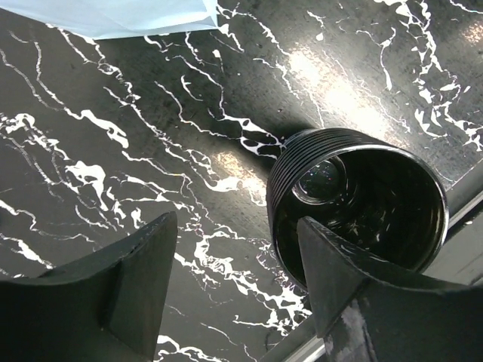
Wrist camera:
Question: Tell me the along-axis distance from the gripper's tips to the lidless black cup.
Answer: about 77 millimetres

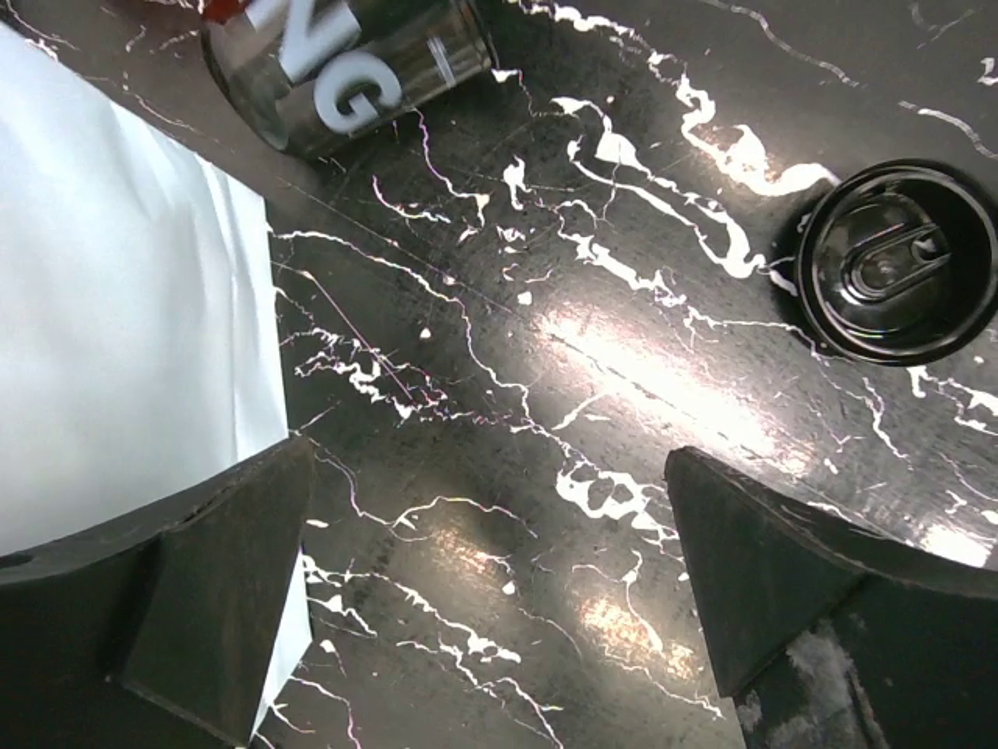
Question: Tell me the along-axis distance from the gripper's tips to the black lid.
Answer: about 143 millimetres

